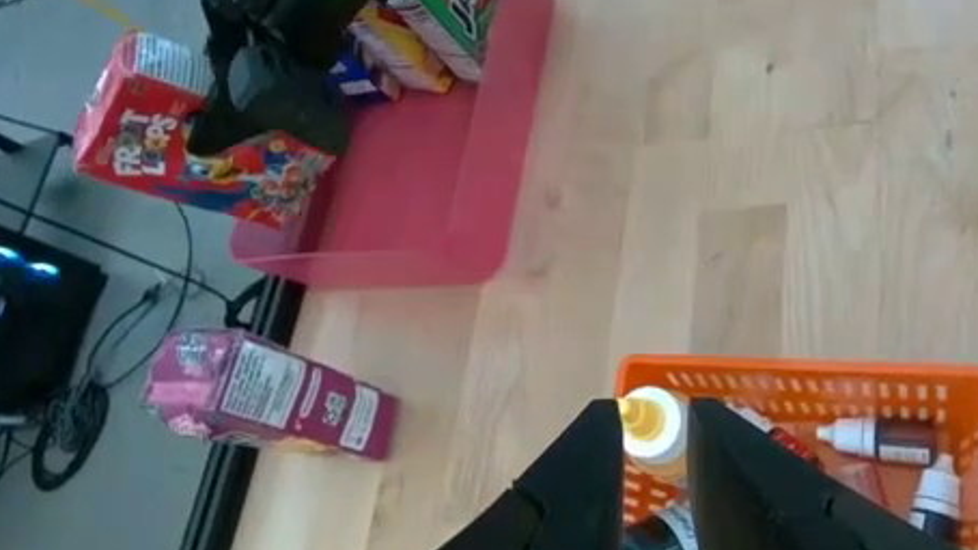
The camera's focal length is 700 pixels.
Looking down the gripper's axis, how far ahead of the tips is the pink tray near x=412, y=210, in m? ~0.394 m
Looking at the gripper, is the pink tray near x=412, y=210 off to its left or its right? Left
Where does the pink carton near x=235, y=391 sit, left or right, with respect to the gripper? Left
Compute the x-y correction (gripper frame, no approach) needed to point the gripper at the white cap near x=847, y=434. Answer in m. Right: 0.105 m; down: 0.103 m
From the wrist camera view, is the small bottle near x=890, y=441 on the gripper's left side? Nope
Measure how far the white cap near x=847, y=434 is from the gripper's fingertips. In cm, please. ~22.4 cm
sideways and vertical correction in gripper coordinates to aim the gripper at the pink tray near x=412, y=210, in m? Left: 0.134 m; down: 0.054 m
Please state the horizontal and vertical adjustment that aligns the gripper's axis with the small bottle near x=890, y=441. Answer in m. Right: 0.119 m; down: 0.101 m
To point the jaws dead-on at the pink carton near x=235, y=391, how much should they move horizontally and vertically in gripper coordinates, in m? Left: 0.180 m; down: 0.102 m
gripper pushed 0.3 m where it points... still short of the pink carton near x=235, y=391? Nope
